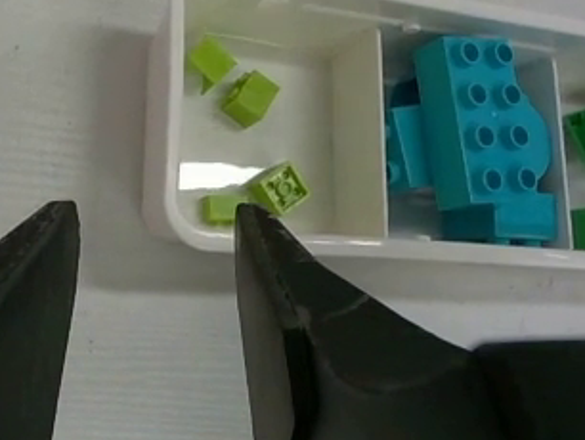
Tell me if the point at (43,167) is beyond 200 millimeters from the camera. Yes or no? Yes.
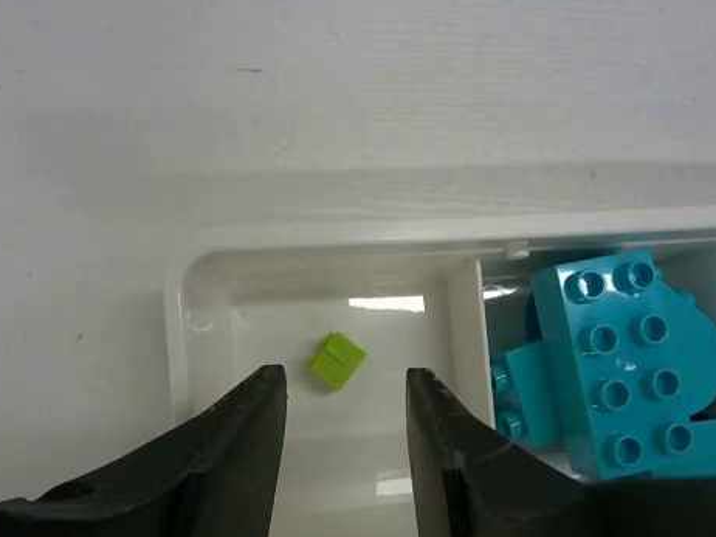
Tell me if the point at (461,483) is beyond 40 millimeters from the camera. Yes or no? Yes.
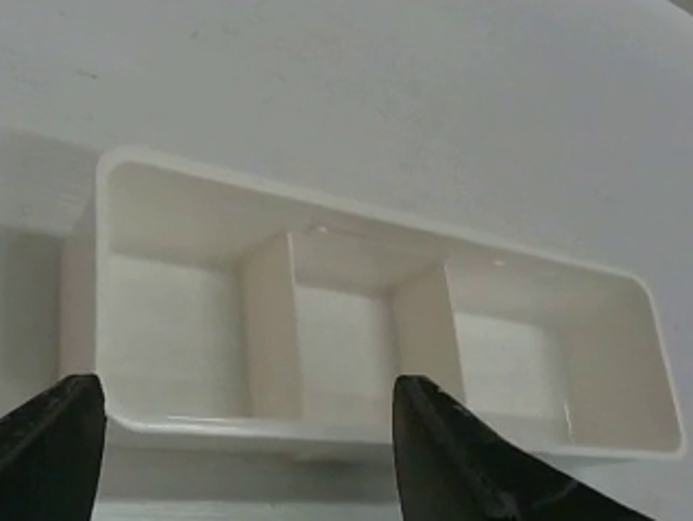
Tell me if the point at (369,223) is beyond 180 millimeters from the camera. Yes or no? Yes.
